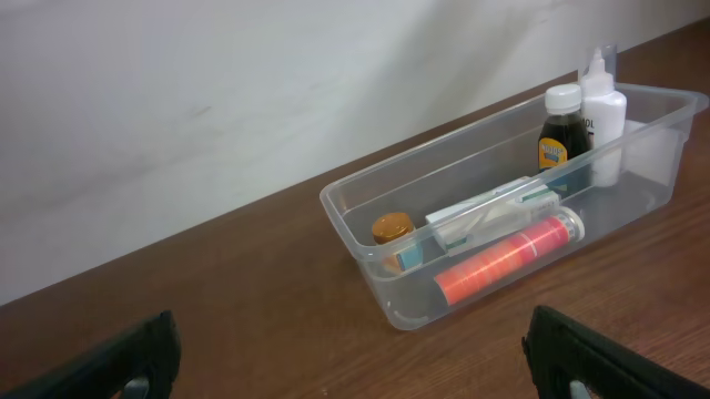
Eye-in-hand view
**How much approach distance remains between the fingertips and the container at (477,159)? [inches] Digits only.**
11.9

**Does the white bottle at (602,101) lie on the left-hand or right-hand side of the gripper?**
right

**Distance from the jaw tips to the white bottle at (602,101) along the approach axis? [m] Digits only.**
0.279

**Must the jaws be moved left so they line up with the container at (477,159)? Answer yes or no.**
No

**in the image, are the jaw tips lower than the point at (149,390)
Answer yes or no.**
No

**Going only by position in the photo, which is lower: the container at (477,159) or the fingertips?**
The fingertips

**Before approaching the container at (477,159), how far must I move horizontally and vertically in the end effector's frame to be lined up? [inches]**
5.3 to the right and 2.3 down

